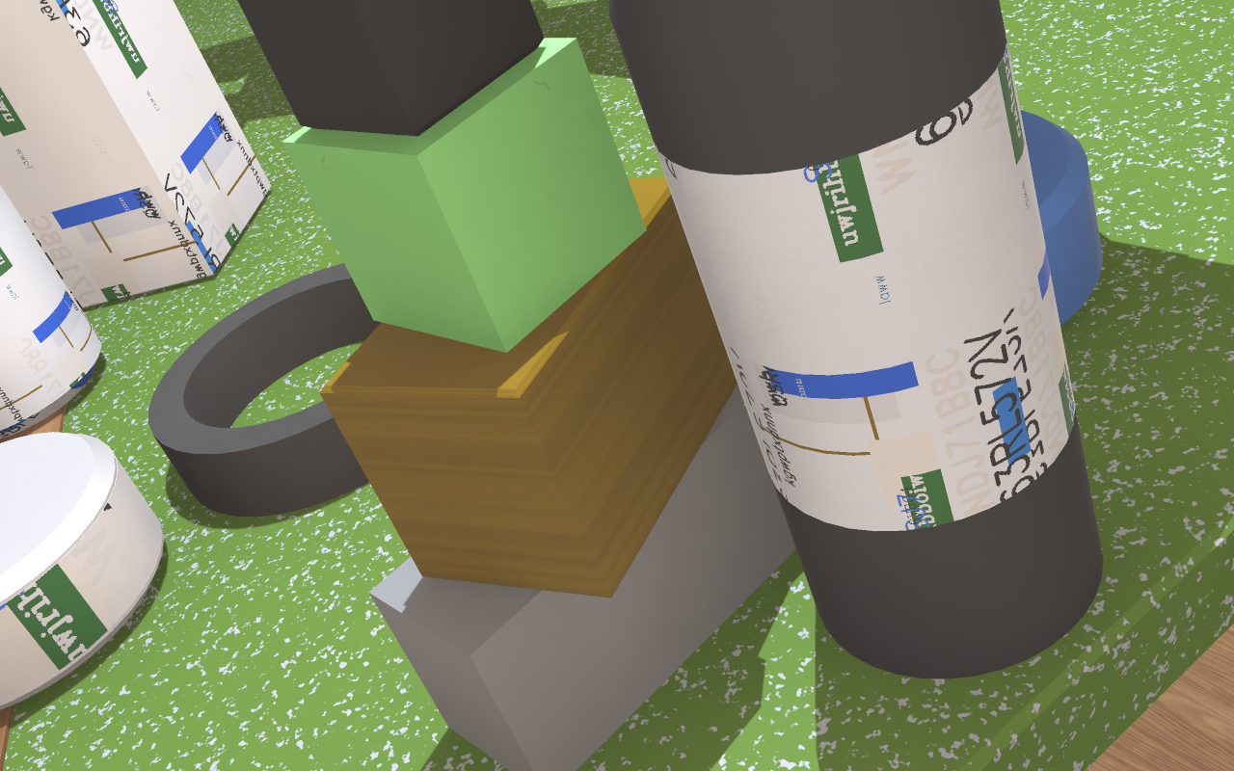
depth of the spot at pixel (155, 10):
54.6 cm
nearer the camera, the spot at pixel (281, 124) or the cube at pixel (479, 203):
the cube at pixel (479, 203)
dist the cube at pixel (479, 203) to the spot at pixel (793, 585):
12.2 cm
the spot at pixel (40, 236) camera range:
54.7 cm
the spot at pixel (155, 531) to the block at pixel (545, 422) dist:
19.8 cm
measured distance the spot at pixel (155, 10) to the spot at pixel (972, 238):
42.3 cm
range delta the spot at pixel (793, 585) minus the spot at pixel (972, 238):
8.6 cm
